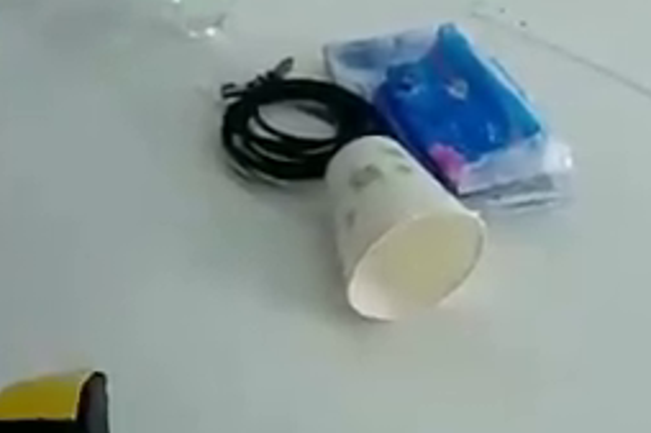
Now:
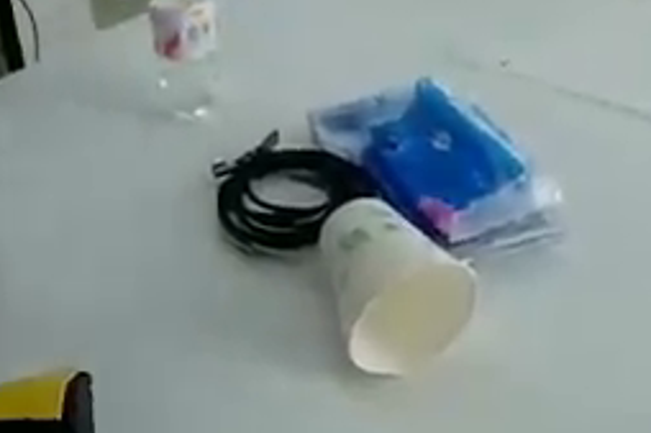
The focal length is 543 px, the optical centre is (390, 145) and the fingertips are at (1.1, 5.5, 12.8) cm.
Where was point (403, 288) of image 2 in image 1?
[411, 232]
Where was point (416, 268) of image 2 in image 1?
[426, 214]
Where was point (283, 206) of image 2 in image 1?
[291, 134]
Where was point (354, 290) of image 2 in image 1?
[360, 230]
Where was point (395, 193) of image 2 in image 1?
[406, 136]
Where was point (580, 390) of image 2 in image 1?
[572, 360]
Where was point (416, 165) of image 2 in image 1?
[429, 110]
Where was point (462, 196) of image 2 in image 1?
[474, 147]
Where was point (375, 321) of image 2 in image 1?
[378, 264]
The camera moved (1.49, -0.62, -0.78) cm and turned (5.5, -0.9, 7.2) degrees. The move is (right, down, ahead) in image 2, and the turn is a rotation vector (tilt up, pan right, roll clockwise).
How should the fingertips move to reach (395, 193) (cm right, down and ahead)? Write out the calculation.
Match in image 1: (406, 136)
Lens distortion: small
Without the rotation = (406, 136) rotated by (-5.5, 0.9, -7.2) degrees = (417, 186)
Parallax in x = 417 - 395 = 22 px
Pixels from centre = 417 - 390 = 27 px
Depth = (focal length * move right - pixels from centre * move ahead) / parallax = (543 * 1.49 - 27 * (-0.78)) / 22 = (809.07 - (-21.06)) / 22 = 830.13 / 22 = 37.7 cm
Right of the camera = (x - centre x) * depth / focal length = (395 - 390) * 37.7 / 543 = 0.3 cm
Down from the camera = (y - centre y) * depth / focal length = (193 - 145) * 37.7 / 543 = 3.3 cm
Offset = (right, down, depth) - fingertips = (0.3, 3.3, 37.7) - (1.1, 5.5, 12.8) = (-0.8, -2.2, 24.9) cm
Between the fingers? no
